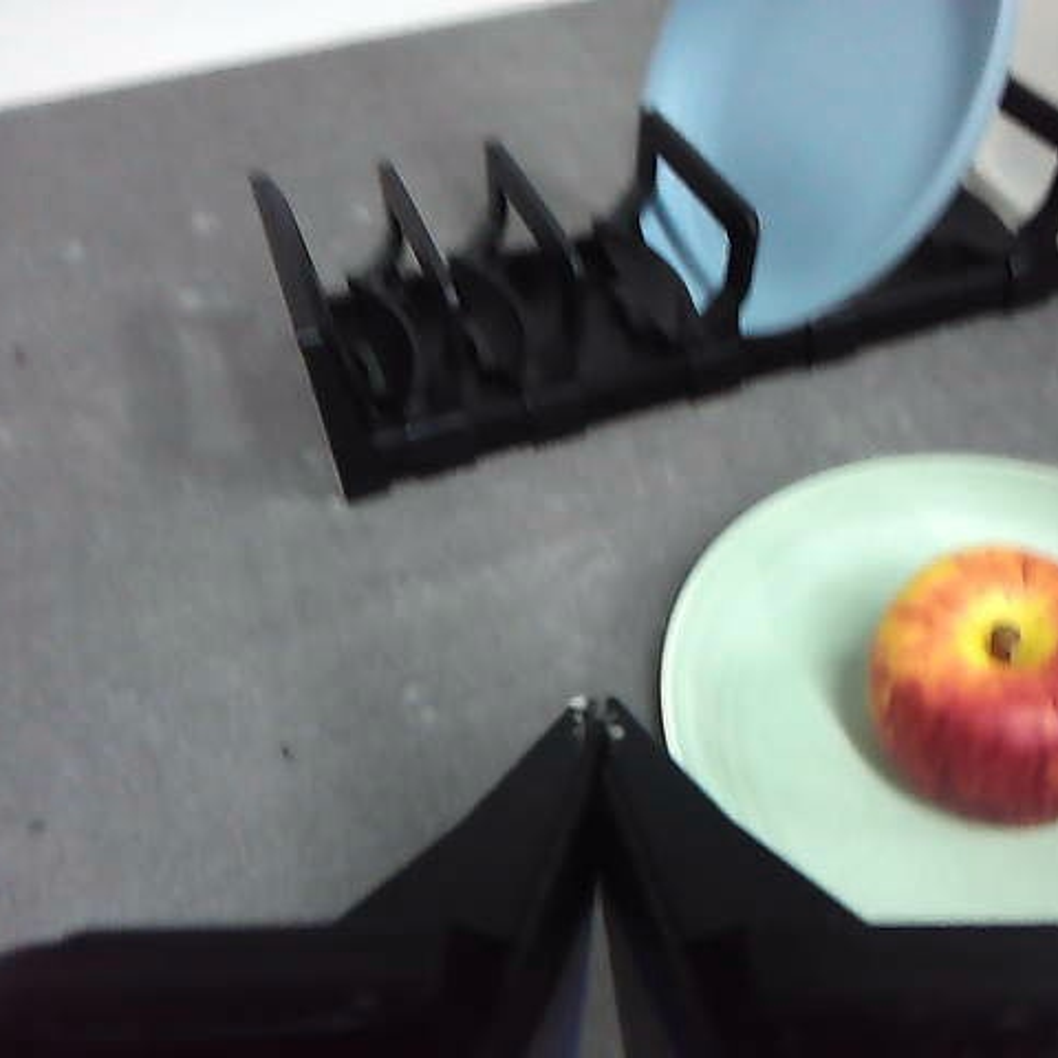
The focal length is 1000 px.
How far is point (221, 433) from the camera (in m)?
0.416
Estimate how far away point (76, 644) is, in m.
0.345
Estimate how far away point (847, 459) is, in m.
0.398
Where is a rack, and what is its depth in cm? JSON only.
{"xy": [444, 362], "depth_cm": 41.3}
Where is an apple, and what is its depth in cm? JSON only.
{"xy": [1008, 666], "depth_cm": 25.5}
